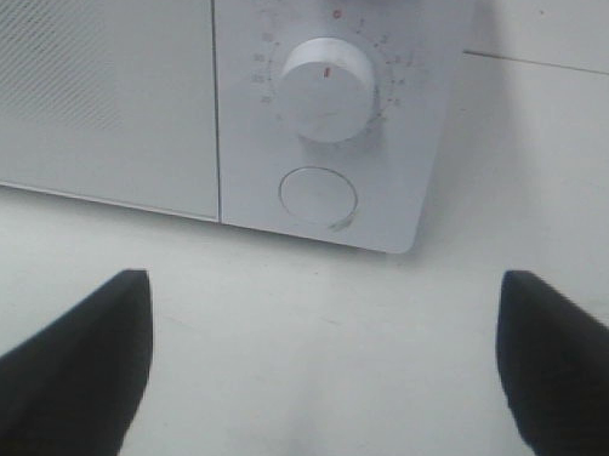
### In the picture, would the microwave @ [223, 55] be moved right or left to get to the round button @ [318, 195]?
right

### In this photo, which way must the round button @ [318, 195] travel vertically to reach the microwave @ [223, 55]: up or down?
up

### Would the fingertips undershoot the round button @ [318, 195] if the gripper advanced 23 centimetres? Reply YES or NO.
NO

